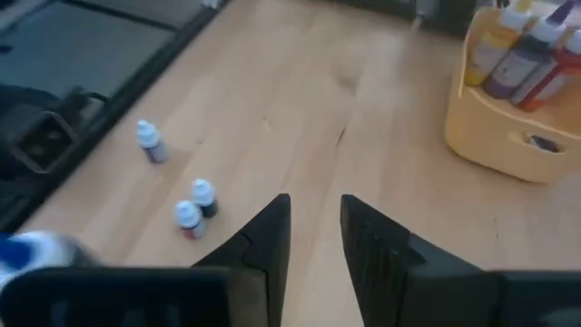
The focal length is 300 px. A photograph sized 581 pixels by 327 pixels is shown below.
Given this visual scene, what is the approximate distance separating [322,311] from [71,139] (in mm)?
256

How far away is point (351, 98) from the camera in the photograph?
348 mm

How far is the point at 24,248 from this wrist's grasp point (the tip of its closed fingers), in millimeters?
137

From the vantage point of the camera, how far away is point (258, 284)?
0.05 m

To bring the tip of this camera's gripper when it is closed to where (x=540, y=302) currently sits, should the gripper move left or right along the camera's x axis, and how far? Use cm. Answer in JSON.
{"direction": "right", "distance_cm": 1.9}

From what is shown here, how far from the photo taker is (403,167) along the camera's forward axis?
296 mm

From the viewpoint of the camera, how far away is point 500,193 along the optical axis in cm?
28.9

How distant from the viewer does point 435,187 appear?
0.29 m

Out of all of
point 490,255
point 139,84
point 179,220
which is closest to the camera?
point 179,220

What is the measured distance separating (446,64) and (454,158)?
16.3cm

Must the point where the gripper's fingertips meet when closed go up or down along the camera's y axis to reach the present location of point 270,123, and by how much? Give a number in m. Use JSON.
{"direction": "up", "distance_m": 0.060}

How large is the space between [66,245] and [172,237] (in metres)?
0.09

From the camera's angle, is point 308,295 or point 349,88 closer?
point 308,295

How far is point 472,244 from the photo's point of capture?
10.05 inches

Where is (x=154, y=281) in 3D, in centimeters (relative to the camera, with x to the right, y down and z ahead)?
(-1.6, 1.4, 3.5)

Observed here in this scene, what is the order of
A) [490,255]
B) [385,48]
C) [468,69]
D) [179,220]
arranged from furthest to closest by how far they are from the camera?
[385,48] → [468,69] → [490,255] → [179,220]

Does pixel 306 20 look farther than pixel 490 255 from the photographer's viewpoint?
Yes

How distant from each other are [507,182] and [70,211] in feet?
1.33

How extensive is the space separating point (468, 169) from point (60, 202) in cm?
38.0

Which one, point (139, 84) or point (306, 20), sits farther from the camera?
point (306, 20)

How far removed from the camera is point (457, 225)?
0.27 metres

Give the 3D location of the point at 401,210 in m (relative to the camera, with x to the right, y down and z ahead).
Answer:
(0.102, 0.044, 0.269)

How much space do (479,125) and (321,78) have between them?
0.586 ft

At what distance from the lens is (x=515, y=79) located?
0.34 m

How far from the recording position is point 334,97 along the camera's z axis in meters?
0.35

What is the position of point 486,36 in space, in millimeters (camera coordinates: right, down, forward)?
(233, -148, 347)

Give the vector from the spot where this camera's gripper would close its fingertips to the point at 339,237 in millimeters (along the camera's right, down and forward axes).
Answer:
(31, 45, 139)
